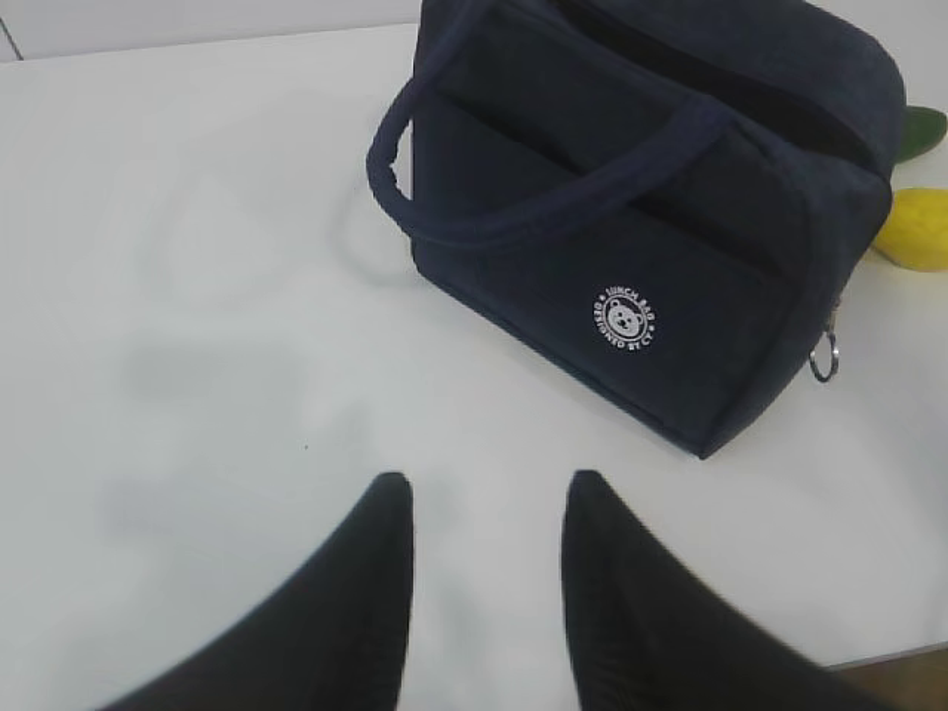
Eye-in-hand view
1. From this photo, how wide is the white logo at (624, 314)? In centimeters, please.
around 3.6 cm
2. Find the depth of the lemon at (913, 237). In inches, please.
around 19.5 in
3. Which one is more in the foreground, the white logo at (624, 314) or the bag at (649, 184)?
the bag
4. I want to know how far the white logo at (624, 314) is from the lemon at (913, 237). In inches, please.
around 9.8 in
